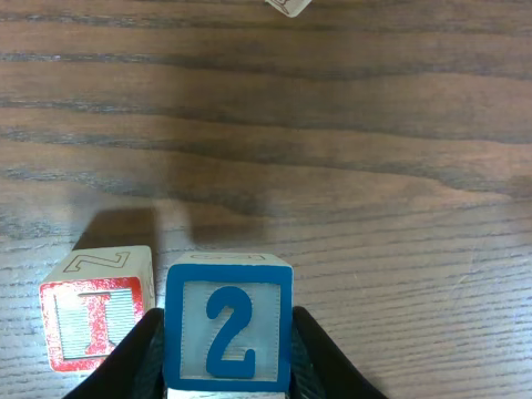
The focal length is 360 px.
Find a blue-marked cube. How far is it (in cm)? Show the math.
Position in the image: (228, 288)
Edge pixels: (165, 321), (290, 321)
Apparent span = 290 - 165 = 125 px
Real span ≈ 2.8 cm
Distance = focal length × real span / apparent span = 360 × 2.8 / 125 = 8.1 cm
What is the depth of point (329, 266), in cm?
14.6
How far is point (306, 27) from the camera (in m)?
0.128
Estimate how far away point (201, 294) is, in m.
0.081
